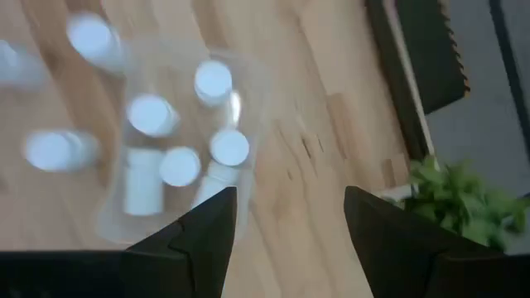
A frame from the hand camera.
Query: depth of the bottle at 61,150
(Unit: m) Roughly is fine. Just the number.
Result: 0.24
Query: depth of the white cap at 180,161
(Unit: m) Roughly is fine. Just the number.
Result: 0.26
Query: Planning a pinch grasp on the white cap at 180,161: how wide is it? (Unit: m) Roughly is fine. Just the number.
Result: 0.04
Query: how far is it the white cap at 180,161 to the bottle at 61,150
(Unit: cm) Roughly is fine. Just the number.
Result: 11
